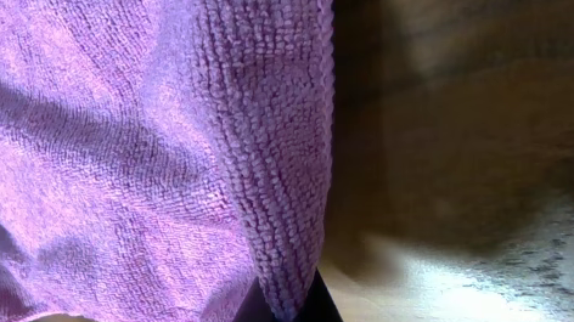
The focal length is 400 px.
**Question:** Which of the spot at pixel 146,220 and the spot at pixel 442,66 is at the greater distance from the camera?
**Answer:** The spot at pixel 146,220.

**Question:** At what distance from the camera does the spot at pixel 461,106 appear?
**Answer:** 3.0in.

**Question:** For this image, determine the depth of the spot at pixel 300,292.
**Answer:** 2.9in.

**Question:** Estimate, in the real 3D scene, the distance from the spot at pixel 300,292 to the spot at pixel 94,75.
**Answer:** 3.9in.

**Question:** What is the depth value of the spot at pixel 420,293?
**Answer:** 3.8in.

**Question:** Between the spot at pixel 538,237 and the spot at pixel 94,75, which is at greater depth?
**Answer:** The spot at pixel 94,75.

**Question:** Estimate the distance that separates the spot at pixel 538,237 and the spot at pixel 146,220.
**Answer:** 4.4in.

